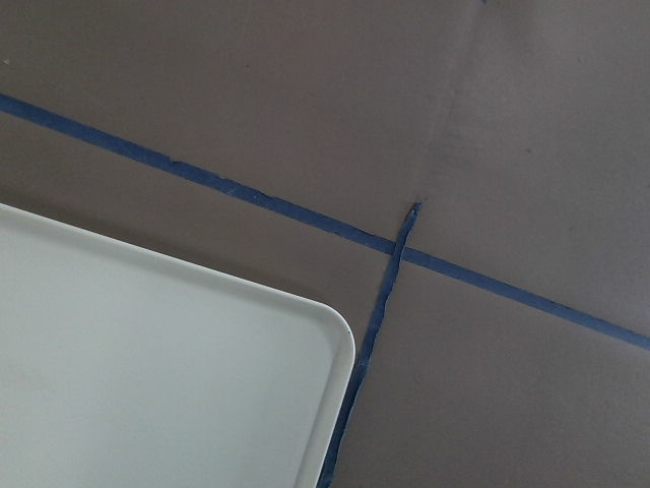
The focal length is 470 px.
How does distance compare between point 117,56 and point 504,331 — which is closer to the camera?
point 117,56

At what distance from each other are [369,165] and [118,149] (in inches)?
6.54

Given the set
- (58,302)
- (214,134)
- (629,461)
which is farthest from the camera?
(629,461)

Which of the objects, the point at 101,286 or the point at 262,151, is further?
the point at 262,151

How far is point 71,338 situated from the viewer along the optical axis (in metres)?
0.284

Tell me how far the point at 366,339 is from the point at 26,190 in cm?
23.5

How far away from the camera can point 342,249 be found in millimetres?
331

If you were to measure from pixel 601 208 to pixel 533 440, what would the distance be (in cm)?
19.4

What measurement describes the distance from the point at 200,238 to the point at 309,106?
11.7cm

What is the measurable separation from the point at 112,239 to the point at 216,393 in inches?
4.61

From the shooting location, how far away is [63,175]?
11.30 inches

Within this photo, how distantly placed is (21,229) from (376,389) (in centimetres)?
24.9

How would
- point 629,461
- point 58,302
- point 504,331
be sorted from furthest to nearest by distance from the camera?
point 629,461 > point 504,331 > point 58,302

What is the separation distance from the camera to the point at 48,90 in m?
0.286

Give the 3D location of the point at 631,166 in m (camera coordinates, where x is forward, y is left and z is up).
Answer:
(0.397, -0.258, 0.068)

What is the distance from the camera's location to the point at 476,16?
0.363 m

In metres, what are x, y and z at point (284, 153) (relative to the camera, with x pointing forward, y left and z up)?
(0.322, 0.028, 0.064)

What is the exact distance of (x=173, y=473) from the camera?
0.972ft

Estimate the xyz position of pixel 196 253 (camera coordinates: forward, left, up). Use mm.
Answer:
(305, 83, -5)

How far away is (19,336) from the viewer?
27.7 cm

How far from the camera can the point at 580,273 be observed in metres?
0.381

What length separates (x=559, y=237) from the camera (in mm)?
376

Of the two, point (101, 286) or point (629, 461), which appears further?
point (629, 461)
